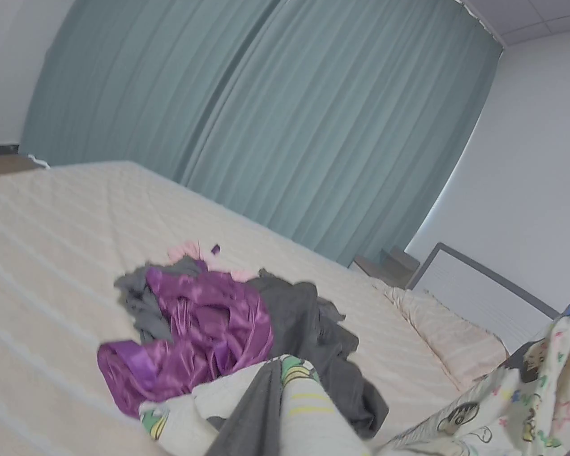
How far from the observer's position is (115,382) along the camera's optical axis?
7.70 inches

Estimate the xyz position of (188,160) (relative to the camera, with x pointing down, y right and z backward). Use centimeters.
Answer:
(-44.5, -62.5, -142.0)

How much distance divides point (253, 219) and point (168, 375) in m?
1.37

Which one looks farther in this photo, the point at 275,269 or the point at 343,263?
the point at 343,263

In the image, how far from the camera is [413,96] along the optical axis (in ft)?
4.71

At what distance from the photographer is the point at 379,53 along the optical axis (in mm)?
1333

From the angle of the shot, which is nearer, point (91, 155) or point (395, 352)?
point (395, 352)

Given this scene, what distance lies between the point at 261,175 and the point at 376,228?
944mm

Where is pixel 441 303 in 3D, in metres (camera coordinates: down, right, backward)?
(0.441, 0.955, -1.202)

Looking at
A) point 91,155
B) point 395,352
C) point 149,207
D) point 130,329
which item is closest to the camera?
point 130,329

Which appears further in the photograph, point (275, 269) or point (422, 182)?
point (422, 182)

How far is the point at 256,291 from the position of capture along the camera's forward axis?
1.259 feet

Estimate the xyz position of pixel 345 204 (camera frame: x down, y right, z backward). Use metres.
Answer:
(-0.168, 0.426, -1.626)

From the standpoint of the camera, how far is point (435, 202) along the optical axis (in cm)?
169.1

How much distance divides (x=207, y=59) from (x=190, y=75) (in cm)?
14.6

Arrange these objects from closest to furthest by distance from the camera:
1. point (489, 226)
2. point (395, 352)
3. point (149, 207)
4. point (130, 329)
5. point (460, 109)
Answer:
point (130, 329)
point (395, 352)
point (149, 207)
point (489, 226)
point (460, 109)

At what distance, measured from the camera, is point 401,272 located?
1.62 metres

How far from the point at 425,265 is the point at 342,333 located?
1323mm

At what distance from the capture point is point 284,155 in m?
1.48

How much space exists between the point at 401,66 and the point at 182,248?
1.82 m

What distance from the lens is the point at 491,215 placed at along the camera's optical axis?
115.0 cm

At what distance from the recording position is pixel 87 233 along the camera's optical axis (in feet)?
1.37

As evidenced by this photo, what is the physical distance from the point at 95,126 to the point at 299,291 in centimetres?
180.6
